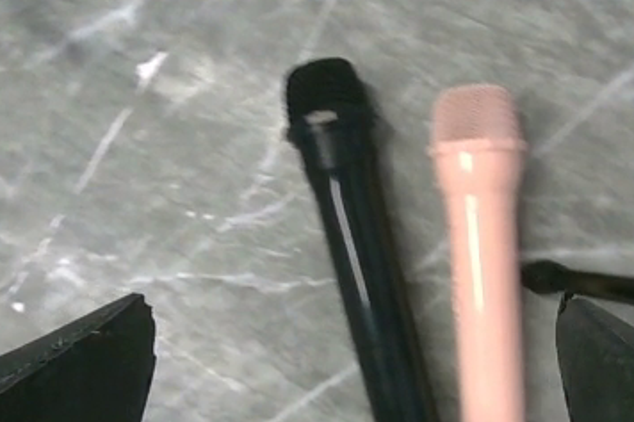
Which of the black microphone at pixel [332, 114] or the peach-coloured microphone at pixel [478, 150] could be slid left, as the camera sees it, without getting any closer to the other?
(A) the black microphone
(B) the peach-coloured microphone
A

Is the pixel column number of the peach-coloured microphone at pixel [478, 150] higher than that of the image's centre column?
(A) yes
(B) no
A

